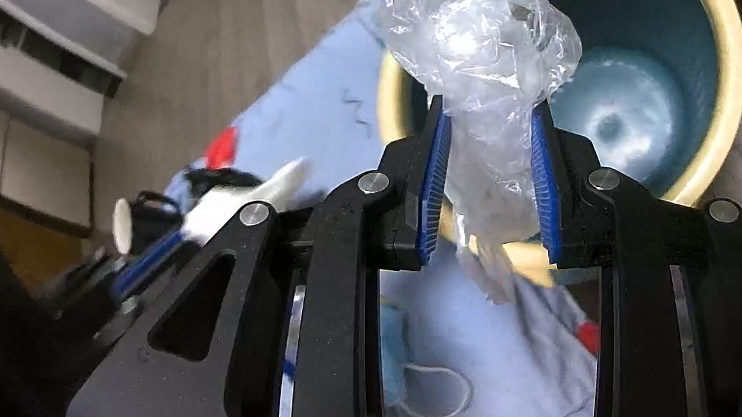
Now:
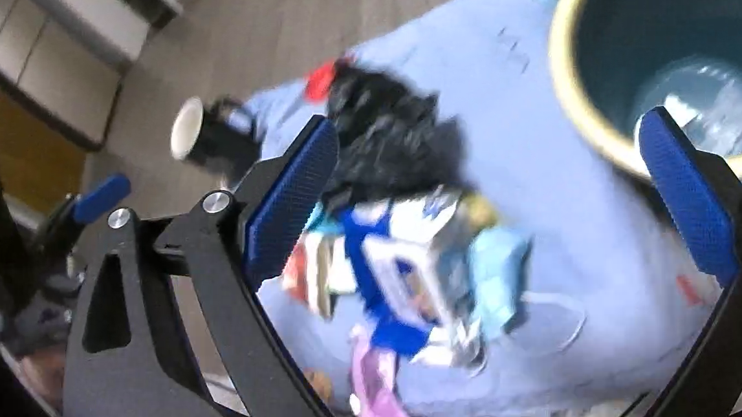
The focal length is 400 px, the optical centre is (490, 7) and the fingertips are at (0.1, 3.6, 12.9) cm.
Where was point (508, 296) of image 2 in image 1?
[394, 367]
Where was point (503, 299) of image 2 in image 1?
[390, 370]
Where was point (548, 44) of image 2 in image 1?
[377, 101]
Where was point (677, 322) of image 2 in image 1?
[577, 383]
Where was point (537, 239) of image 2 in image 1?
[413, 314]
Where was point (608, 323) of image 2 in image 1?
[499, 389]
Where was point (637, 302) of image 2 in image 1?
[524, 371]
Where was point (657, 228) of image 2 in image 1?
[541, 293]
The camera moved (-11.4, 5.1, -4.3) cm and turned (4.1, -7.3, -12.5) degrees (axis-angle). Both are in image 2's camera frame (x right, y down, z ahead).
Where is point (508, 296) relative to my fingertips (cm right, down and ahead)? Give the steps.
Match in image 1: (394, 367)
Lens distortion: too large to triangulate
Depth ≈ 22.4 cm
Right of the camera ≈ 1.2 cm
Down from the camera ≈ 20.0 cm
From the fingertips = (right, down, depth) - fingertips = (1.2, 20.0, 22.4) - (0.1, 3.6, 12.9) = (1.1, 16.4, 9.5) cm
Between the fingers? no
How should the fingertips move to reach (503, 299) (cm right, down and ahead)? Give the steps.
Match in image 1: (390, 370)
Lens distortion: too large to triangulate
Depth ≈ 22.2 cm
Right of the camera ≈ 0.9 cm
Down from the camera ≈ 20.2 cm
From the fingertips = (right, down, depth) - fingertips = (0.9, 20.2, 22.2) - (0.1, 3.6, 12.9) = (0.8, 16.6, 9.3) cm
Between the fingers? no
